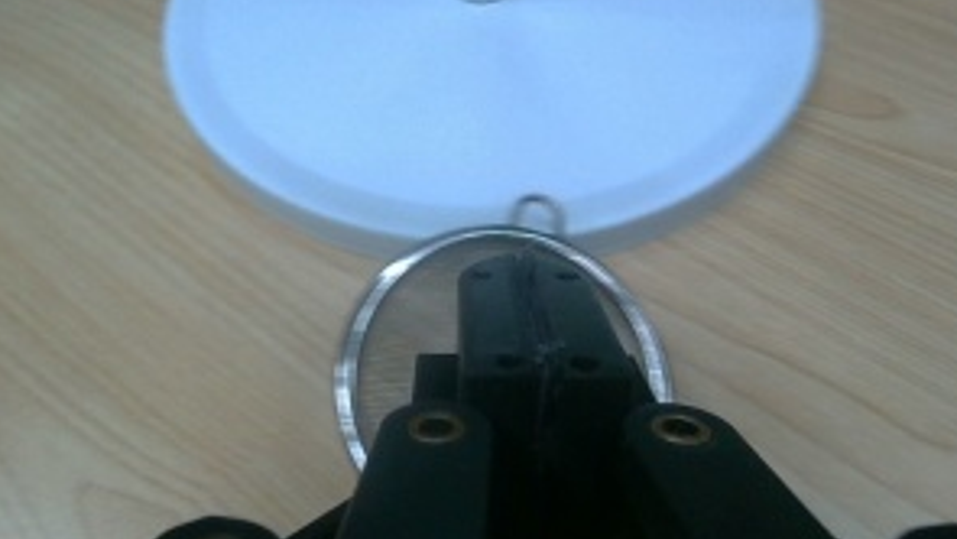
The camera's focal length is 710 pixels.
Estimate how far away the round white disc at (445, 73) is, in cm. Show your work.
Physical size ≈ 19.1 cm
Endpoints: (167, 73), (812, 73)
Size in pixels = 812 − 167 = 645 px
Distance = focal length × physical size / size in pixels = 710 × 19.1 / 645 = 21.0 cm
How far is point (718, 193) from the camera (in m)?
0.19
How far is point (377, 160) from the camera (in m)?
0.19
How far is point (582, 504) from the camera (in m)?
0.08
